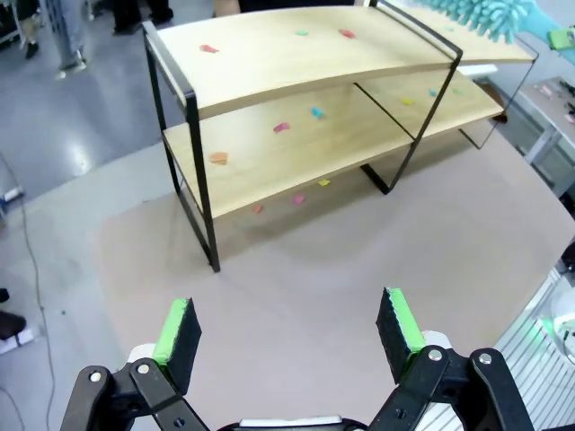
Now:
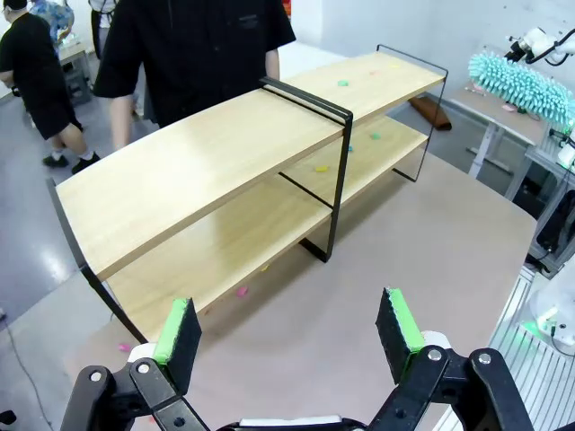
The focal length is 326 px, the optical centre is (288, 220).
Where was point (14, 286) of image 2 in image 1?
[39, 167]
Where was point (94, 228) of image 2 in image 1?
[196, 70]
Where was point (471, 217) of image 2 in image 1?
[522, 200]
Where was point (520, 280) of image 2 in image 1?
[547, 278]
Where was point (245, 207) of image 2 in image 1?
[328, 114]
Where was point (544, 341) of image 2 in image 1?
[555, 343]
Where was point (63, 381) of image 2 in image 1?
[68, 268]
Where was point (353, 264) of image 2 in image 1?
[410, 204]
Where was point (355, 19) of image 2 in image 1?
out of view
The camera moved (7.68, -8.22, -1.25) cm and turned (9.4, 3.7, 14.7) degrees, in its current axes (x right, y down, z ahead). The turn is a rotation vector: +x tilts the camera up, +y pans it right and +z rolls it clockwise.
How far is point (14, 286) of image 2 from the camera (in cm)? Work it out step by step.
Same point in image 1: (39, 167)
Lens distortion: too large to triangulate
Estimated depth ≈ 152.1 cm
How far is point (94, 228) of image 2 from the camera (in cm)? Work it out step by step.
Same point in image 1: (196, 70)
Lens distortion: too large to triangulate
Estimated depth ≈ 32.9 cm
